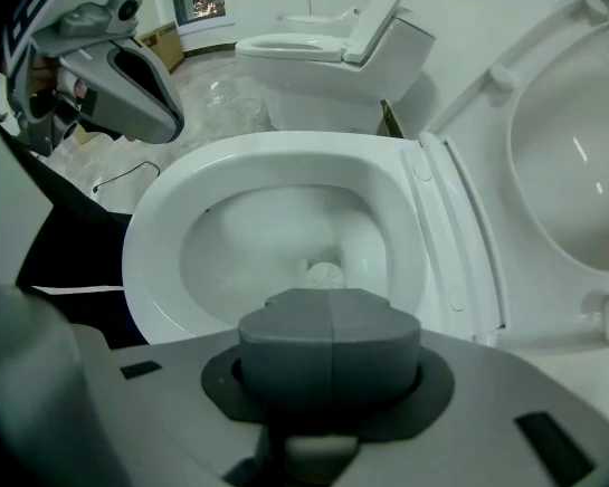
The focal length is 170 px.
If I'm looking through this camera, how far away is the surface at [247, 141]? 22.4 centimetres
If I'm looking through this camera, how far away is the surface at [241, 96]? 90.5 centimetres
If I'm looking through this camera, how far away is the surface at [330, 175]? 26.8 centimetres
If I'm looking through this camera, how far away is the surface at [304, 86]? 52.7 centimetres
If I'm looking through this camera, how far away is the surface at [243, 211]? 31.6 centimetres
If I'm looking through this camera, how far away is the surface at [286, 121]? 72.2 centimetres
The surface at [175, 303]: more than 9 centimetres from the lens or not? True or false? true
